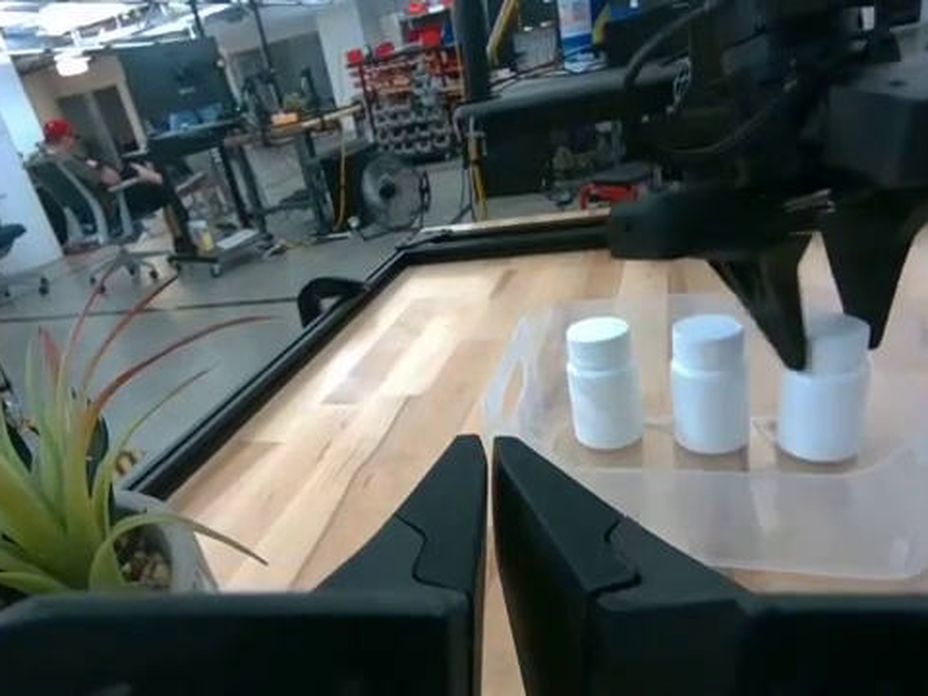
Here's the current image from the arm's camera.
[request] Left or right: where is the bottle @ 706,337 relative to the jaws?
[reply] Right, I think.
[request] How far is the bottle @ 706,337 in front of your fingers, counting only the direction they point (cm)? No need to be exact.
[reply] 21 cm along the approach axis.
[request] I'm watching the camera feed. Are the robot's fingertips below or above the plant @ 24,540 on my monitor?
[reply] The robot's fingertips appear above the plant @ 24,540 in the photo.
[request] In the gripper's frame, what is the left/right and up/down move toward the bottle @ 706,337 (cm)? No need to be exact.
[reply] You'd move 13 cm right and 5 cm down.
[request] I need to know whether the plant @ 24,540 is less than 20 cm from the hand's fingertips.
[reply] Yes.
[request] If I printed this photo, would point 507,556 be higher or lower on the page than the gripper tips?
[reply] Point 507,556 is lower in the photo.
